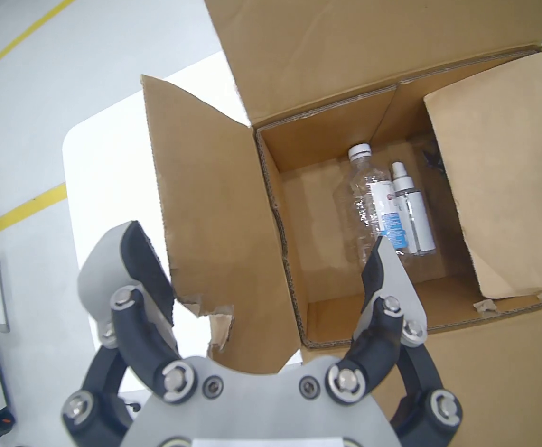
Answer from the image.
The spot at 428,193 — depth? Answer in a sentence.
The z-distance from the camera to the spot at 428,193 is 31.0 cm.

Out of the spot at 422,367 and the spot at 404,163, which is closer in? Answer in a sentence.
Weighing the spot at 422,367 against the spot at 404,163 for camera distance, the nearer is the spot at 422,367.

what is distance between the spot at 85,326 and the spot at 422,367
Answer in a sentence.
From the spot at 85,326 to the spot at 422,367 it is 155.1 cm.

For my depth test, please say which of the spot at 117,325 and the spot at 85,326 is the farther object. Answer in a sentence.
Measured from the camera, the farther of the spot at 117,325 and the spot at 85,326 is the spot at 85,326.

